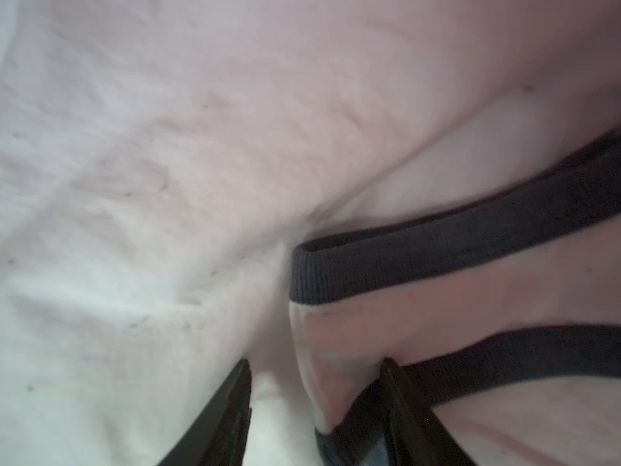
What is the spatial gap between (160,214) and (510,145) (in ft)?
0.41

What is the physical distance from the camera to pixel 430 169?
9.4cm

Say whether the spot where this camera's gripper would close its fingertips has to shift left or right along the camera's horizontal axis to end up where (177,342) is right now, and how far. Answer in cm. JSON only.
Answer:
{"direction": "left", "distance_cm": 4.8}

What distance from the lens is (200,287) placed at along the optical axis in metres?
0.10

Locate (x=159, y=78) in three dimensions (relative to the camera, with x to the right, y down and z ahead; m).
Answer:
(-0.052, -0.050, 0.090)

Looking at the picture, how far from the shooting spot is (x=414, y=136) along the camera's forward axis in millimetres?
91

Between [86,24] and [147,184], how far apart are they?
0.05 meters

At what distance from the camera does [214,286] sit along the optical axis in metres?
0.10

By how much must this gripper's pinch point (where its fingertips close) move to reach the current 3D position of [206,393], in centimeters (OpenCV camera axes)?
(-3.8, 0.7, 0.2)

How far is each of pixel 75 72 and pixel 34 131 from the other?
0.92 inches

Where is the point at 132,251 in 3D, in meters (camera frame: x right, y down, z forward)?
(-0.062, 0.006, 0.091)

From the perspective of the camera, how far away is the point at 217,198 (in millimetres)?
91

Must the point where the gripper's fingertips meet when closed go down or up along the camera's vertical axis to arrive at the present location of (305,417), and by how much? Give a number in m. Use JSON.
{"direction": "down", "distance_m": 0.018}

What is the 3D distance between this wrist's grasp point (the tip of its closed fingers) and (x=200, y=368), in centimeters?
4.0

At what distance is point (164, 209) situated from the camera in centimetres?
9.1

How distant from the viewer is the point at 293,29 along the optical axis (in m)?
0.09

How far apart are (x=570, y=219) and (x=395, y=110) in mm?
71

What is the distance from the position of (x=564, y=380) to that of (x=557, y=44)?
11.4cm

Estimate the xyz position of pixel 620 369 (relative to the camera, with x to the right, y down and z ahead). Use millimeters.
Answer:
(116, 47, 98)

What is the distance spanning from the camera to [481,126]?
0.09m

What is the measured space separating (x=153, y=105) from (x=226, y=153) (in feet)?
0.10

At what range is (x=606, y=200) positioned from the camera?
89 mm
